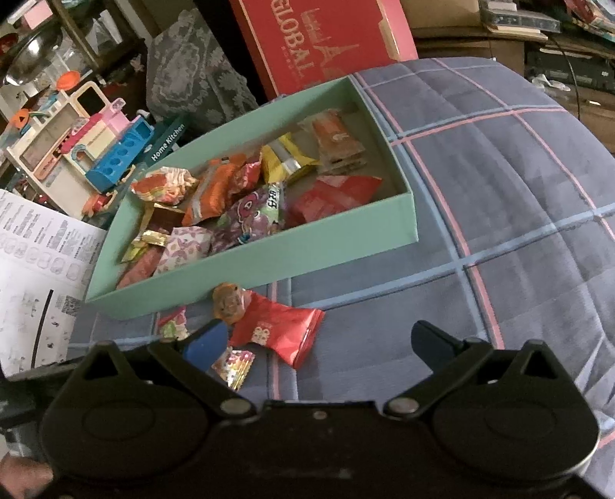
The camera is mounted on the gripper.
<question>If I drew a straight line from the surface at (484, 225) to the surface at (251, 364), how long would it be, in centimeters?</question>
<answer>Approximately 22.4 centimeters.</answer>
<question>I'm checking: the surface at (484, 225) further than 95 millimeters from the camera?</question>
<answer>Yes.</answer>
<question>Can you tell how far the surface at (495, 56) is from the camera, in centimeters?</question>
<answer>Approximately 44.8 centimeters.</answer>
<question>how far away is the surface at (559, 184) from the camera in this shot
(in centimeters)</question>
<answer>Approximately 19.5 centimeters.</answer>
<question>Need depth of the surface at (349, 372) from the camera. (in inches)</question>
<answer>Approximately 7.4 inches.</answer>
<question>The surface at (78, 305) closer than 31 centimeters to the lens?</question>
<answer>No.</answer>
